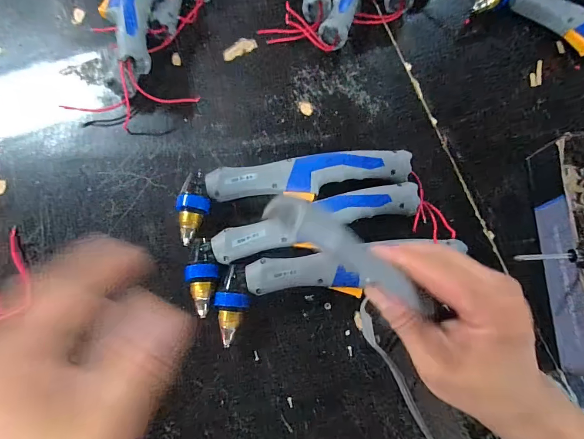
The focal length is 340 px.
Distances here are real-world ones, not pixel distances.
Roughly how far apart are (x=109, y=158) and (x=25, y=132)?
0.12 meters

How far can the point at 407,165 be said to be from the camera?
37.6 cm

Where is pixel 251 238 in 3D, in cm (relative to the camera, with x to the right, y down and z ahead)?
(-4.4, 2.0, 36.7)

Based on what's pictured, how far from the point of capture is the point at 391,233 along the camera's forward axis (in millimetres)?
399

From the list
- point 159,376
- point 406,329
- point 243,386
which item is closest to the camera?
point 159,376

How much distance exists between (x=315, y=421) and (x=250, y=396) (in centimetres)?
7.2

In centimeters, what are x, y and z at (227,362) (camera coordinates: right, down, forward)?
(-6.8, 15.1, 36.0)

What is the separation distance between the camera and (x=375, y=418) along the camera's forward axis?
1.131 ft

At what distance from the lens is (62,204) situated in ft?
1.34

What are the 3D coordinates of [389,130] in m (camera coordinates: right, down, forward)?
(0.121, -0.112, 0.428)

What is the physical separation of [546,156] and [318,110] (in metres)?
0.27

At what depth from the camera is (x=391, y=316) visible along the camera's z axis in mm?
218

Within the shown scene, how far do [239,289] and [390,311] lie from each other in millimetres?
182

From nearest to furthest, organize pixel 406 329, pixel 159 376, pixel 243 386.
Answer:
pixel 159 376
pixel 406 329
pixel 243 386

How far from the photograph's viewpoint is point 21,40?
18.49 inches

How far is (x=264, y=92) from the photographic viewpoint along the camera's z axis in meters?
0.44

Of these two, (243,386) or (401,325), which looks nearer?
(401,325)

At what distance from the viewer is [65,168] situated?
0.42 meters

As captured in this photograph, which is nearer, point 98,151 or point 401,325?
point 401,325

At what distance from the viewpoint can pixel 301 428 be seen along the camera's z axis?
1.136ft

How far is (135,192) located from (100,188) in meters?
0.04

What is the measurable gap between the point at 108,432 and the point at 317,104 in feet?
1.27
